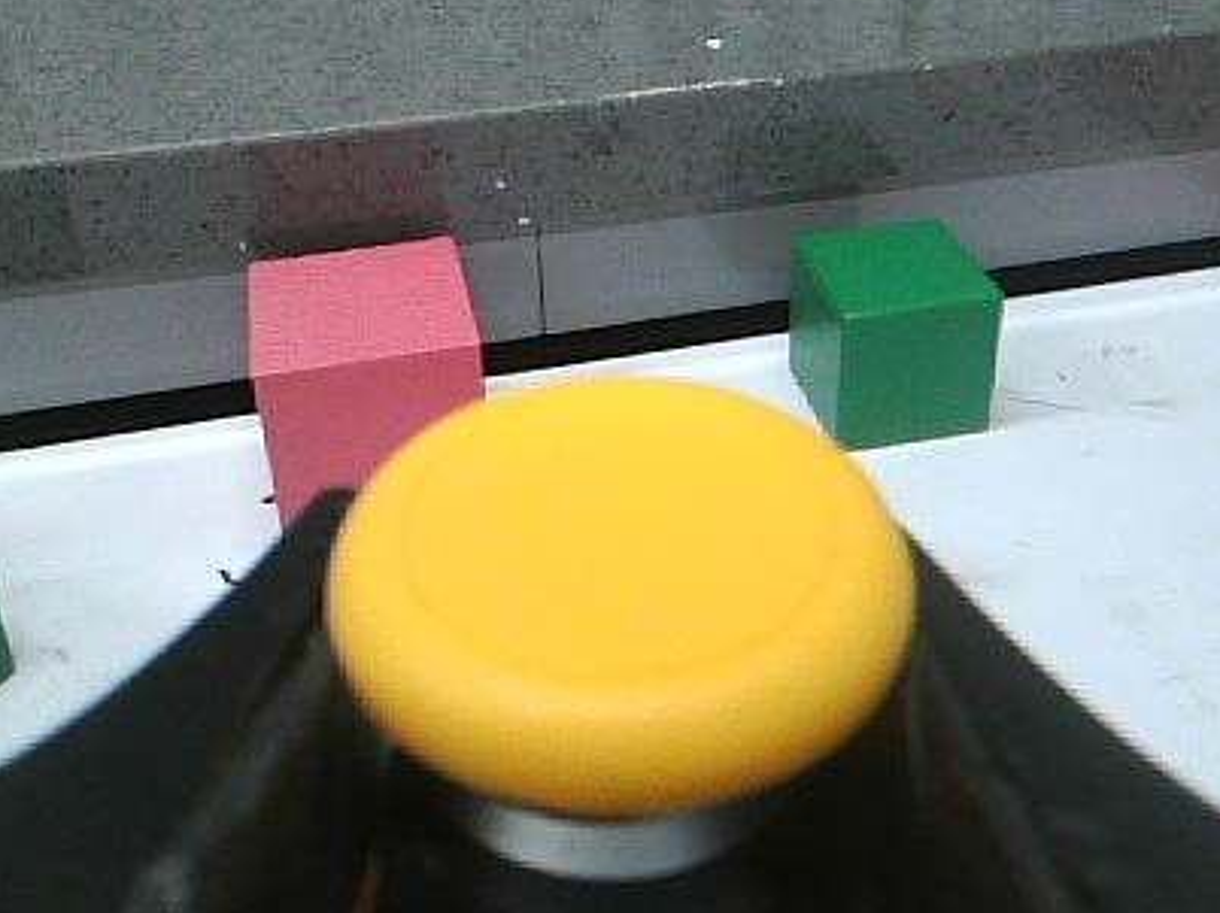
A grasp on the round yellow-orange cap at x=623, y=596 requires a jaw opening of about 3.7 cm.
